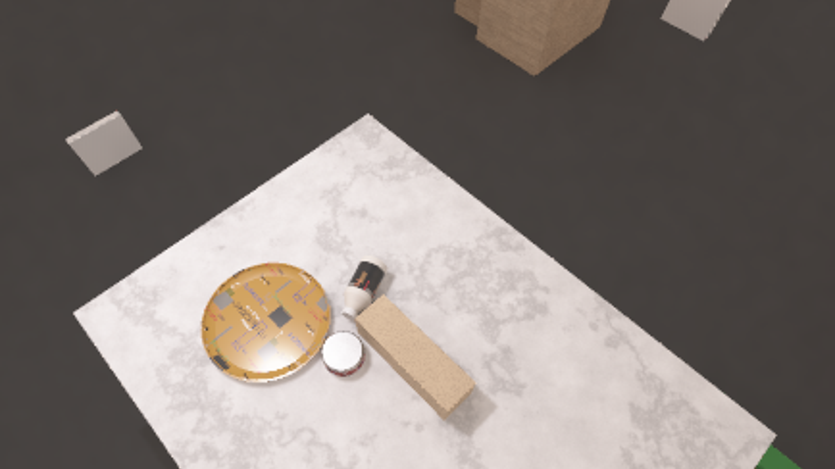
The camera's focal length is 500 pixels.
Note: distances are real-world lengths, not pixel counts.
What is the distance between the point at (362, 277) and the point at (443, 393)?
11 inches
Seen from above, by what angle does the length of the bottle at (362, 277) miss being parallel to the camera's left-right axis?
69 degrees
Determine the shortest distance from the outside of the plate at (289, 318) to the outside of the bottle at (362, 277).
1 inch
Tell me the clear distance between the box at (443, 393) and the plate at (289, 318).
2 inches
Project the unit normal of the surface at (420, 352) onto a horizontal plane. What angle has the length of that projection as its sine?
0 degrees
